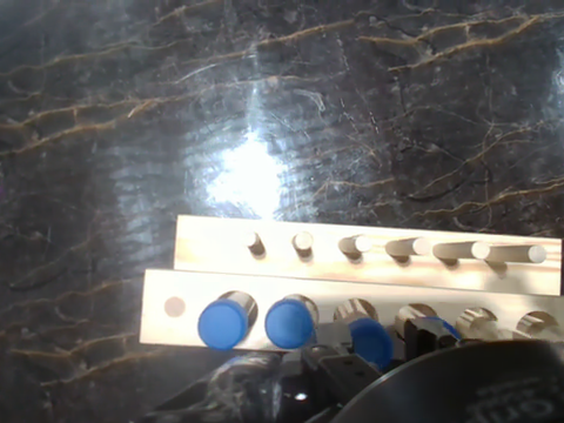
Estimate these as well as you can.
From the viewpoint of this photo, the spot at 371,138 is 0.342 m away.
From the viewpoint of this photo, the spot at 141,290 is 0.335 m away.
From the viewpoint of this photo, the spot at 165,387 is 0.331 m away.
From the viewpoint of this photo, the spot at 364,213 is 0.339 m away.
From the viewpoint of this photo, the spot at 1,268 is 0.334 m away.
